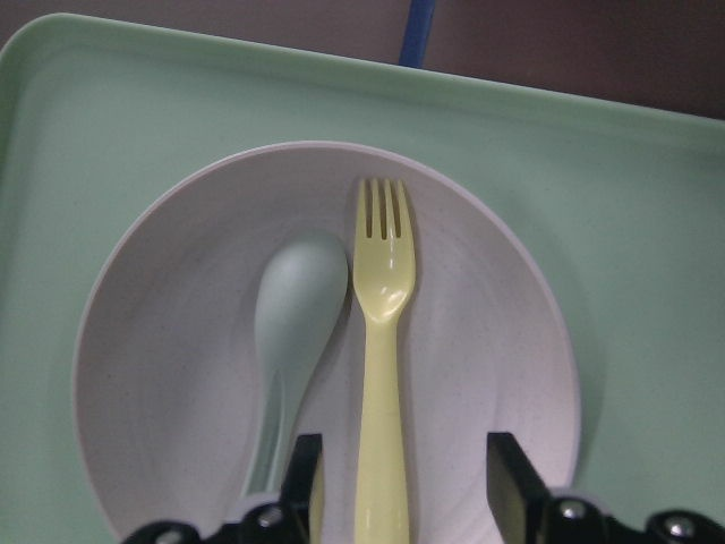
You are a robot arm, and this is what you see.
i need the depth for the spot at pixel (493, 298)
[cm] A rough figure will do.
21 centimetres
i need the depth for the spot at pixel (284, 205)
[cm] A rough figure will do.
22 centimetres
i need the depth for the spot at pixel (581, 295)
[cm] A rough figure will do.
21 centimetres
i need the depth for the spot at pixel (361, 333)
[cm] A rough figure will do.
22 centimetres
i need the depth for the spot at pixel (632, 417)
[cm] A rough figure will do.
21 centimetres
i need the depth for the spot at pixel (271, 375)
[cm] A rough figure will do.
21 centimetres
